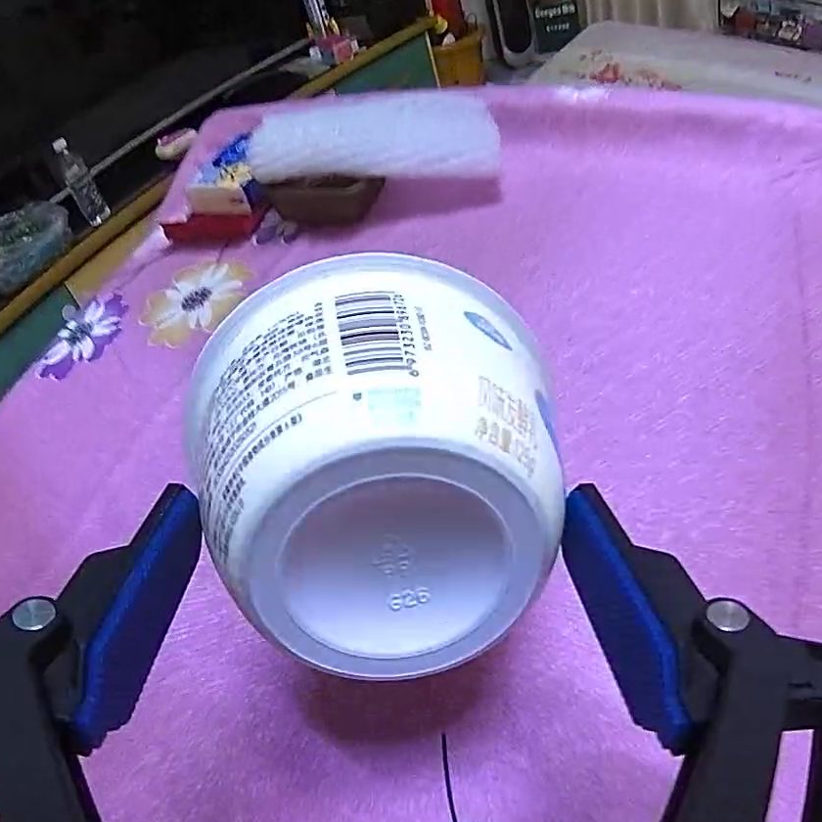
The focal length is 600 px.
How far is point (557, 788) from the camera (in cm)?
12.5
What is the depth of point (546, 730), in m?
0.139
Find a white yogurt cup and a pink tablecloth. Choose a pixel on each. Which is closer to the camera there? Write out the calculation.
White yogurt cup: pixel (376, 446), depth ≈ 9.4 cm
Pink tablecloth: pixel (777, 339), depth ≈ 20.9 cm
Compare the depths: 9.4 < 20.9
Closer to the camera: white yogurt cup
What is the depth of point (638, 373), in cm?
21.9
